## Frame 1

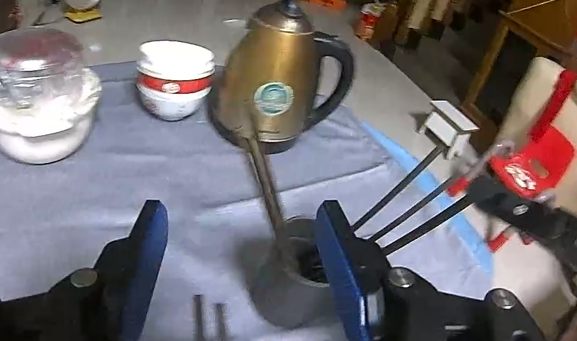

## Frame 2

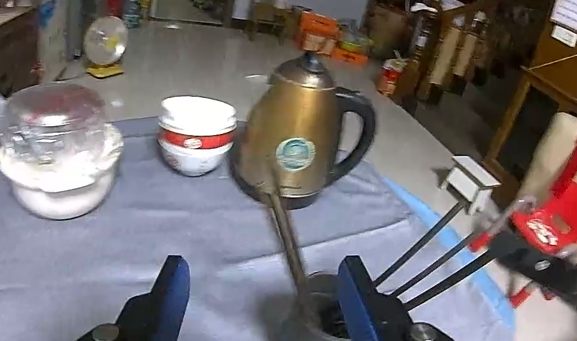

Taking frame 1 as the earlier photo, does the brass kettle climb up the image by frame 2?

No.

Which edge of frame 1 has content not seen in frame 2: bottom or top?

Bottom.

